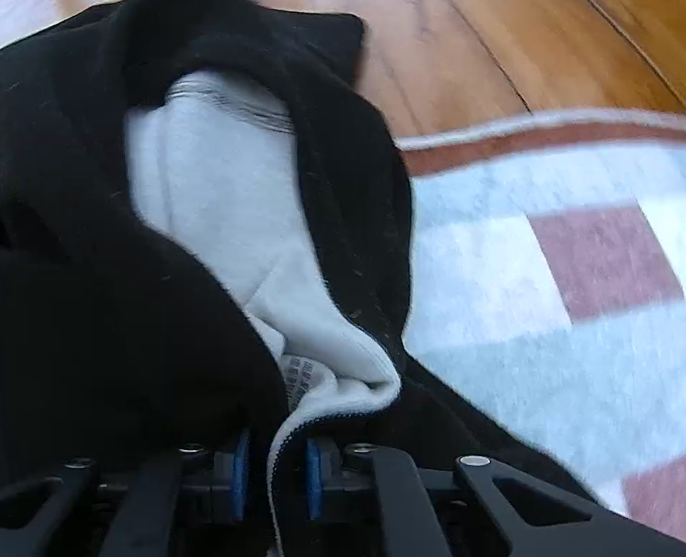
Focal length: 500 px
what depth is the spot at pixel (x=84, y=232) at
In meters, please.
Roughly 0.103 m.
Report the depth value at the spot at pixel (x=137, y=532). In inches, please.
2.3 in.
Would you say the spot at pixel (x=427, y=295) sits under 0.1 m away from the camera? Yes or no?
no
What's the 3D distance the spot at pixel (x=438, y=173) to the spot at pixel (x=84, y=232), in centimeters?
Close to 16.0 cm.
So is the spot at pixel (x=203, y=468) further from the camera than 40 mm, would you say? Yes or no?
yes
